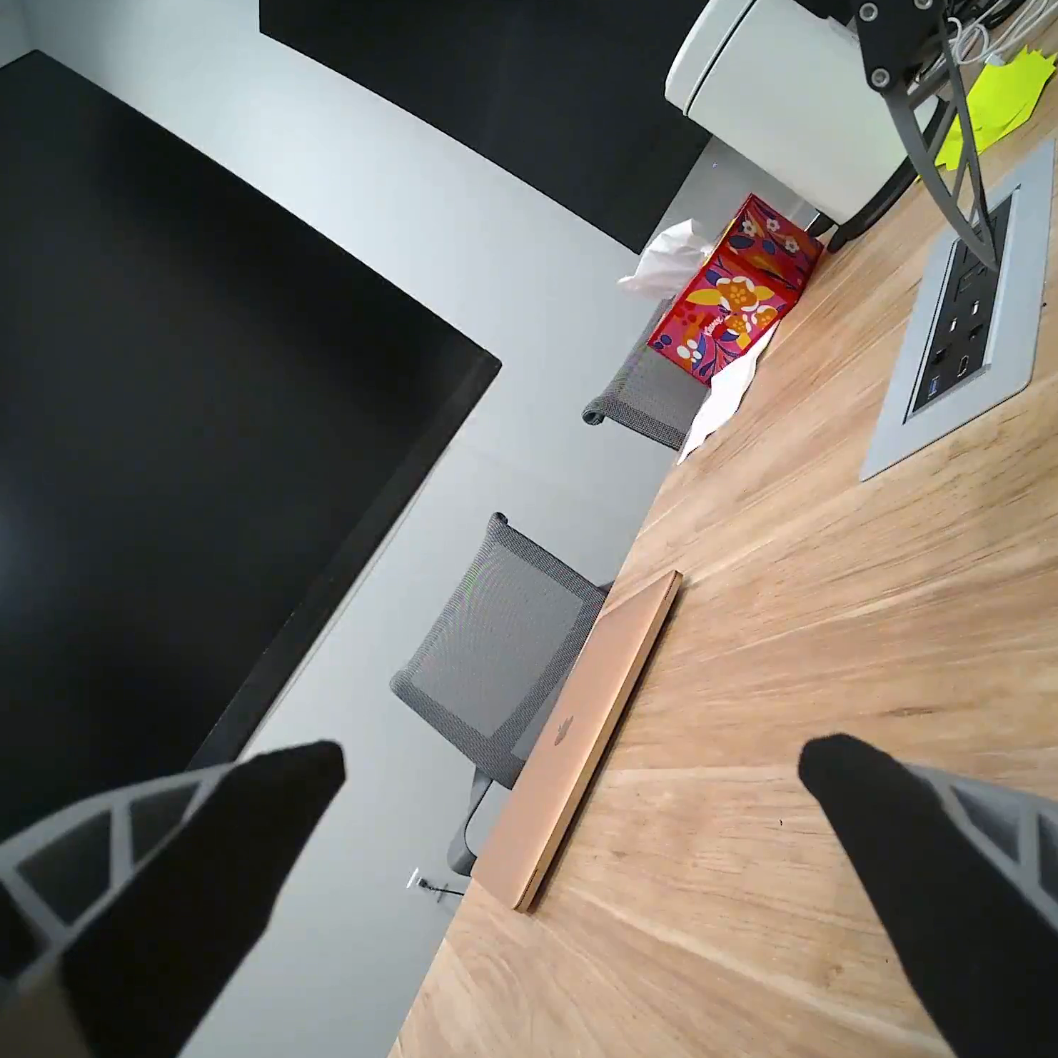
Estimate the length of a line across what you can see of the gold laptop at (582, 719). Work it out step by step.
True size: about 30.5 cm
Opposite edges: (496, 897), (649, 581)
Apparent size = sqrt((649 - 496)^2 + (897 - 581)^2) = 351 px
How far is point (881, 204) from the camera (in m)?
0.680
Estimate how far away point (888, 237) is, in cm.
62.8
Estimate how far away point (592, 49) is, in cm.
107.8
